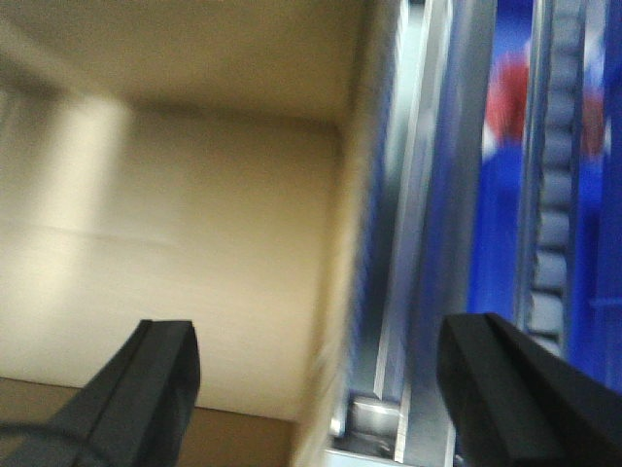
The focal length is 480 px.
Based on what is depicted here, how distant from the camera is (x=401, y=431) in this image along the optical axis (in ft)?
1.069

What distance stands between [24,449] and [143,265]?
0.335m

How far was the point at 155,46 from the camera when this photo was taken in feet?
1.111

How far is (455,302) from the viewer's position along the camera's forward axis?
0.355m

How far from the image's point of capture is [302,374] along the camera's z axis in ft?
1.152

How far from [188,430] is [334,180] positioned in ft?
0.691

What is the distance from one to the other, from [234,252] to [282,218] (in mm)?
47

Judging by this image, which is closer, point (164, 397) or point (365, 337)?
point (164, 397)

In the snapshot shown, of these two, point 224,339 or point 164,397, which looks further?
point 224,339

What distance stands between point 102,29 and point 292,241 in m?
0.199

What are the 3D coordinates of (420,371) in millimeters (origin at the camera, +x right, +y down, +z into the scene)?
(74, 105, 333)

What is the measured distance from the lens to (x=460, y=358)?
100 mm

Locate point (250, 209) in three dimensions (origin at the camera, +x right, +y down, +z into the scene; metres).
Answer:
(-0.050, -0.006, 0.395)

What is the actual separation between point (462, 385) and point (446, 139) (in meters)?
0.329

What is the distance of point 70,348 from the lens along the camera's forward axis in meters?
0.373

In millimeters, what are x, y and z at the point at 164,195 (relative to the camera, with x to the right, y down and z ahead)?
(-123, -19, 406)

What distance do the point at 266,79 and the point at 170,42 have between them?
0.230ft

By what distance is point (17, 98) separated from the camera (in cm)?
43.7

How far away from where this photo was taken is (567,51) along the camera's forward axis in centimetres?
44.6

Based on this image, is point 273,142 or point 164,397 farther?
point 273,142

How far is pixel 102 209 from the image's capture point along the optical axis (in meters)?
0.407
